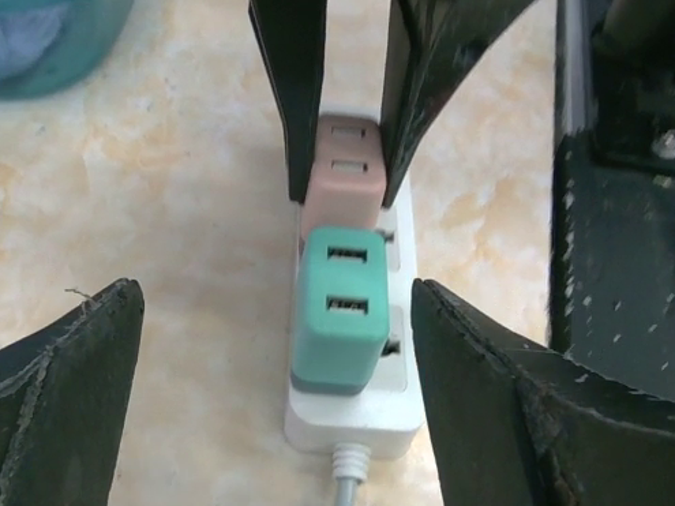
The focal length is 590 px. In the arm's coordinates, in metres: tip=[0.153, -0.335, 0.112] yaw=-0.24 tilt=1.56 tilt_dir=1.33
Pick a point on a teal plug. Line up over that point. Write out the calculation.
Teal plug: pixel (342, 278)
Where the gripper would land: (282, 406)
Gap right in the image ≈ 0.020 m
Gap up in the image ≈ 0.019 m
Image right, in the arm's axes = (cos(yaw), sin(yaw)) = (cos(-0.24), sin(-0.24)) = (0.971, -0.238)
Image up, in the arm's axes = (-sin(yaw), cos(yaw)) = (0.238, 0.971)
Move = gap right × image right + gap up × image up = 0.020 × (0.971, -0.238) + 0.019 × (0.238, 0.971) = (0.024, 0.014) m
Target = tip + move = (0.153, -0.335) + (0.024, 0.014) = (0.177, -0.321) m
Distance to move = √(0.024² + 0.014²) = 0.028 m
Lined up already (within 0.02 m)? 0.028 ≥ 0.02, so no
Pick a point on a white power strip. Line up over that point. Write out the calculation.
White power strip: pixel (374, 419)
Where the gripper would land: (282, 406)
Gap right in the image ≈ 0.032 m
Gap up in the image ≈ -0.005 m
Image right, in the arm's axes = (cos(yaw), sin(yaw)) = (cos(-0.24), sin(-0.24)) = (0.971, -0.238)
Image up, in the arm's axes = (-sin(yaw), cos(yaw)) = (0.238, 0.971)
Move = gap right × image right + gap up × image up = 0.032 × (0.971, -0.238) + (-0.005) × (0.238, 0.971) = (0.030, -0.012) m
Target = tip + move = (0.153, -0.335) + (0.030, -0.012) = (0.183, -0.347) m
Distance to move = √(0.030² + (-0.012)²) = 0.032 m
Lined up already (within 0.02 m)? 0.032 ≥ 0.02, so no
